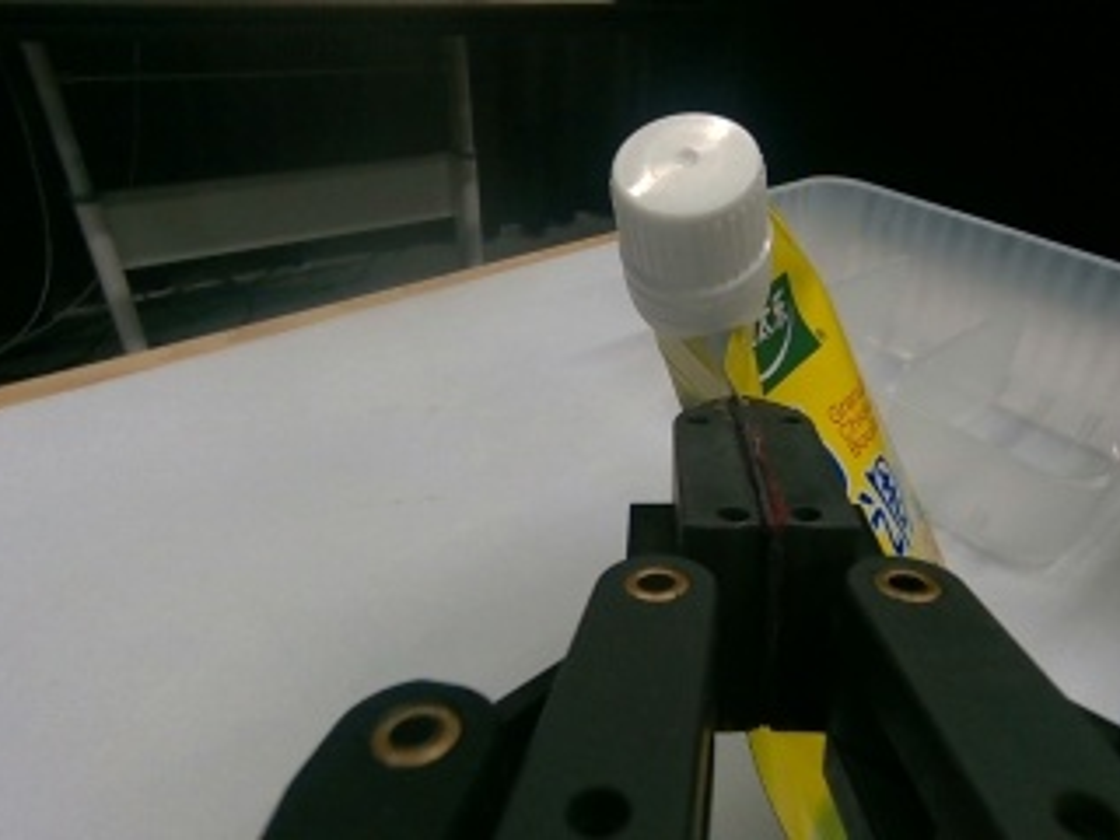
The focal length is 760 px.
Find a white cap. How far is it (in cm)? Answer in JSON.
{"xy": [691, 197], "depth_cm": 11.1}
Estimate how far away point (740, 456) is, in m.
0.101
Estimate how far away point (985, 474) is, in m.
0.362
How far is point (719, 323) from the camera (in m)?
0.129
